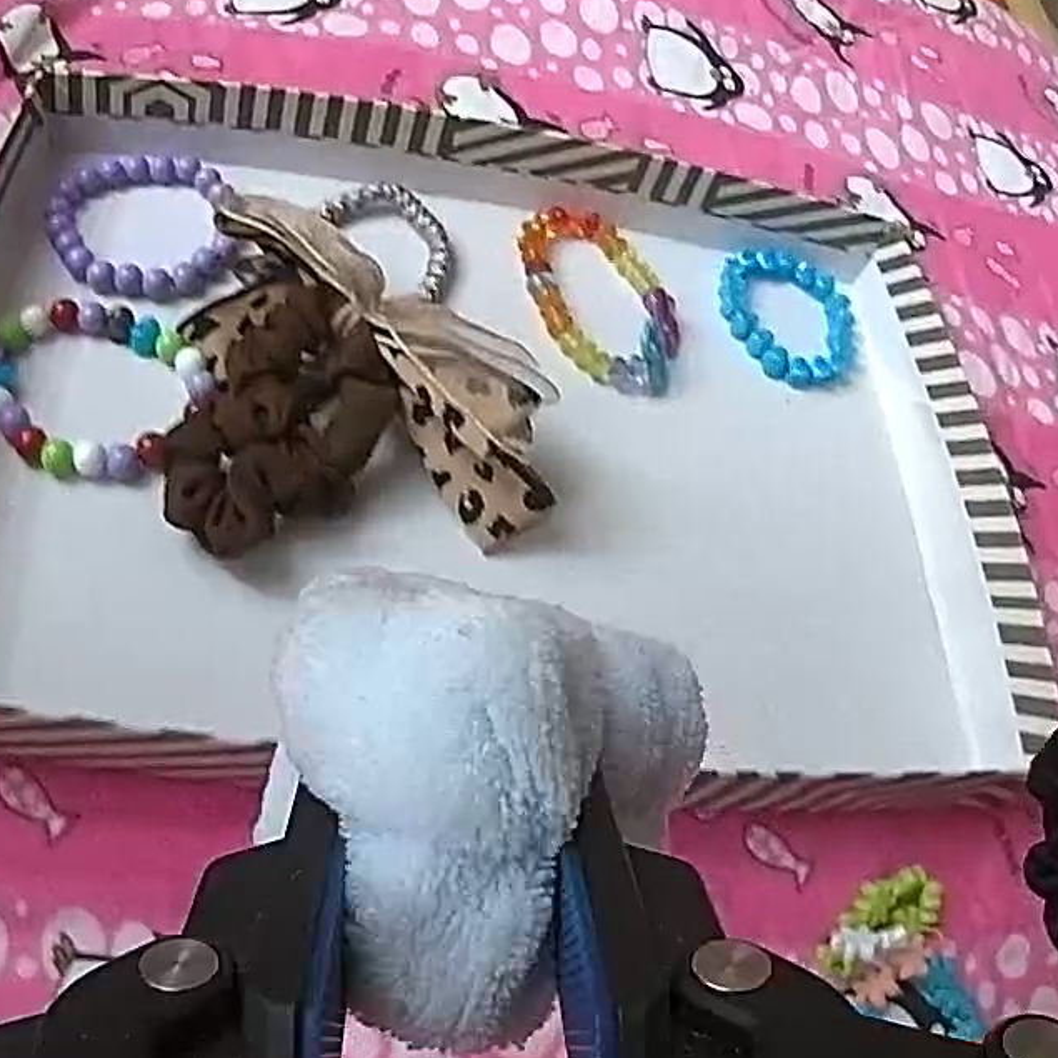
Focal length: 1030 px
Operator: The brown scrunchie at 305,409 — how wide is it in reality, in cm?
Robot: 4.4
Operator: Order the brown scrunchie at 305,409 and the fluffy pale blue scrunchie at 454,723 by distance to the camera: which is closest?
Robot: fluffy pale blue scrunchie
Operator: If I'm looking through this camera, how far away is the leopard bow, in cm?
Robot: 27.1
